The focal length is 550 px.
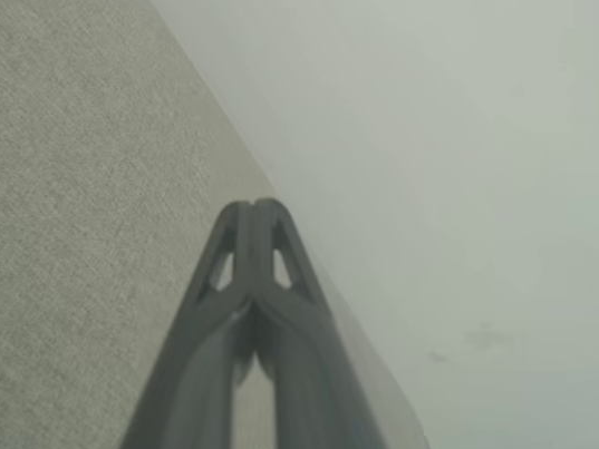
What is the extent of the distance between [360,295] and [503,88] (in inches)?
14.57

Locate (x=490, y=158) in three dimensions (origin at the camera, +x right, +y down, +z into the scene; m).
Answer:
(0.240, -0.084, 0.689)

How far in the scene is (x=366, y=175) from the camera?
709mm

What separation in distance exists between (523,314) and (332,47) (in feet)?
1.722

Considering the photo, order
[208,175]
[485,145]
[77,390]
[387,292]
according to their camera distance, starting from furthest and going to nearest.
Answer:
[387,292], [485,145], [208,175], [77,390]

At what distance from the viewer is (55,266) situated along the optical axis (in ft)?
0.700

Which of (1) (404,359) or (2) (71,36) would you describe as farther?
(1) (404,359)

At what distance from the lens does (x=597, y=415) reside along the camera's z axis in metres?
1.020

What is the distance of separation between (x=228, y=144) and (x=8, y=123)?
205 mm

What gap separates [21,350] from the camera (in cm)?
19.0

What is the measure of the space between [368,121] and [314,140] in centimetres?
7.2

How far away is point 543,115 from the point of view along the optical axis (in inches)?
25.62

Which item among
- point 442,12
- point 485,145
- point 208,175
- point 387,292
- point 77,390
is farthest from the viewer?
point 387,292

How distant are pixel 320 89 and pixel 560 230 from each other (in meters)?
0.388

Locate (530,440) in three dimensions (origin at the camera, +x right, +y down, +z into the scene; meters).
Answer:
(0.436, 0.406, 1.078)

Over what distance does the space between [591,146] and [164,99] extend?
21.97 inches

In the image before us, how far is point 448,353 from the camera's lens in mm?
926

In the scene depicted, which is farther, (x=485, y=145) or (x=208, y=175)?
(x=485, y=145)

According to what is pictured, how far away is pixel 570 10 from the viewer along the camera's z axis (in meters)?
0.572

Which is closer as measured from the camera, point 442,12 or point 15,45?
point 15,45

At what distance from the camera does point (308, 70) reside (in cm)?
62.1

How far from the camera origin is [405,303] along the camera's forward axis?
85.7cm

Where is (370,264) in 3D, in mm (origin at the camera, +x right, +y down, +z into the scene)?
(104, 55, 807)
